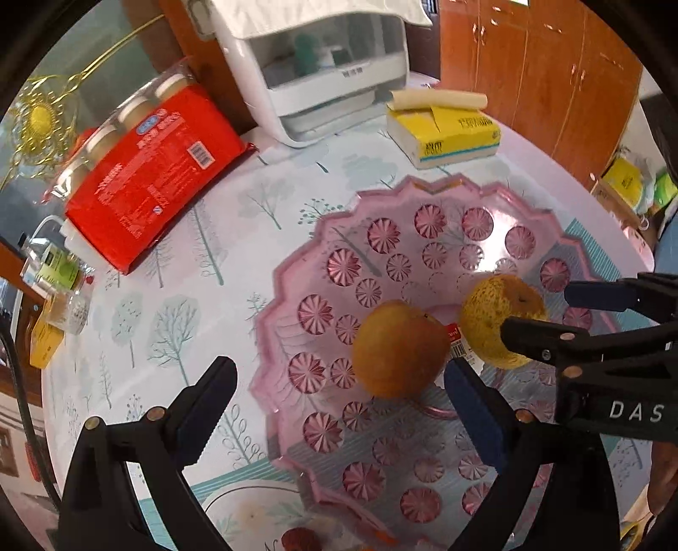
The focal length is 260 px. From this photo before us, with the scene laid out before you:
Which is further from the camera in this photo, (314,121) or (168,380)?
(314,121)

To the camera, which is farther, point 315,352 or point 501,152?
point 501,152

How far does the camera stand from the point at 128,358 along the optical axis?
25.1 centimetres

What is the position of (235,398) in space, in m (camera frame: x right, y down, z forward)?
(-0.093, 0.102, 0.211)

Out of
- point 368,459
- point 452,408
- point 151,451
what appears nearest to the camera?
point 151,451

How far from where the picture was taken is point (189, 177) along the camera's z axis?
30.7 centimetres

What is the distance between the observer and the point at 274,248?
0.907 ft

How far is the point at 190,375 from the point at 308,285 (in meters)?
0.167

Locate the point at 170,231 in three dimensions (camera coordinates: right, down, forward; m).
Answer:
(-0.257, -0.087, 0.335)

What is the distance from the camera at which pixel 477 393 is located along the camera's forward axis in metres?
0.080

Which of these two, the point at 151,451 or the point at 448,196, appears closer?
the point at 151,451

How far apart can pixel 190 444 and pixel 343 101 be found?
16.24 inches

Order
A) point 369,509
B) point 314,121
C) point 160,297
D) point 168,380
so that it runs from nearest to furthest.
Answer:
point 369,509 < point 168,380 < point 160,297 < point 314,121

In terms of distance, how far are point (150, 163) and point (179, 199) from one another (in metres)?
0.073

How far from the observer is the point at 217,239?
30.2cm

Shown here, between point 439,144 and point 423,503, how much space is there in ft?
1.125

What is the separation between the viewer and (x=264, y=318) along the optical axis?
16.4 cm

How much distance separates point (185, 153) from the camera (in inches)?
11.35

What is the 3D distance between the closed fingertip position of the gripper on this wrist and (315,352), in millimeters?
51

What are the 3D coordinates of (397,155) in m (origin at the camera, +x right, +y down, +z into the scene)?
(0.081, -0.177, 0.310)

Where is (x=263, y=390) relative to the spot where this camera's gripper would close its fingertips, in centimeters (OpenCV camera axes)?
(-4.4, 2.8, 1.4)

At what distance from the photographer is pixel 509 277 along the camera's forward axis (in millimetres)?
159

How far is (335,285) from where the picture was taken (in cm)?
19.7

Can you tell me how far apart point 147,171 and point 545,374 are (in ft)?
1.631

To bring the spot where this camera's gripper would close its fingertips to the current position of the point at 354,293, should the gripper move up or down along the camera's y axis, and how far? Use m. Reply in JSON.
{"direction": "up", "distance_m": 0.030}

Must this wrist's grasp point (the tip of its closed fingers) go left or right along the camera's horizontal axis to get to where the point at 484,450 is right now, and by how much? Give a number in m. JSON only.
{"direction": "right", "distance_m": 0.051}

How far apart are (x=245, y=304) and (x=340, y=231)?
0.414ft
